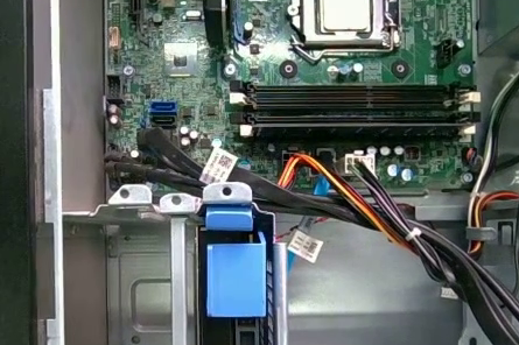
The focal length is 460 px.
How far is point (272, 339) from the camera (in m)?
0.175
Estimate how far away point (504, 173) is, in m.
0.315
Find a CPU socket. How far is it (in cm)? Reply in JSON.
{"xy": [341, 13], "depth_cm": 29.9}
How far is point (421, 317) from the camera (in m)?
0.323
